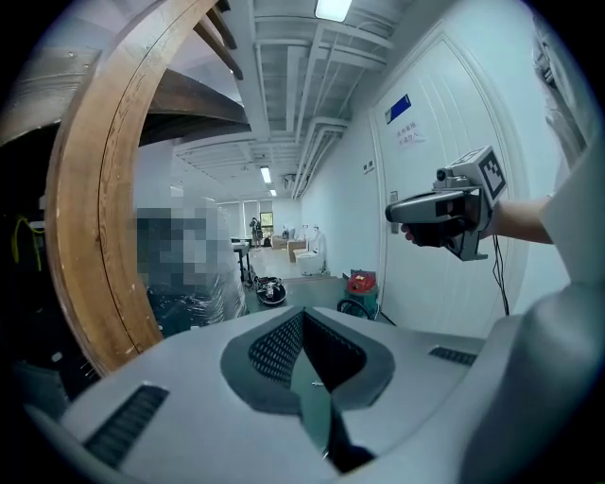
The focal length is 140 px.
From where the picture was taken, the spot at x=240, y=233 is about 17.6 ft away.
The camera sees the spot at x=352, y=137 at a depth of 5.2 ft.
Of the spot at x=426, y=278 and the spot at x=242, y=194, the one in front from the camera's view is the spot at x=426, y=278.
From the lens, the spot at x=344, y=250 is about 7.3 ft away.
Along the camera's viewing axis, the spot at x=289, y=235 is 17.0 ft out.
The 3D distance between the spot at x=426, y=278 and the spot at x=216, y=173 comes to 16.7 ft.
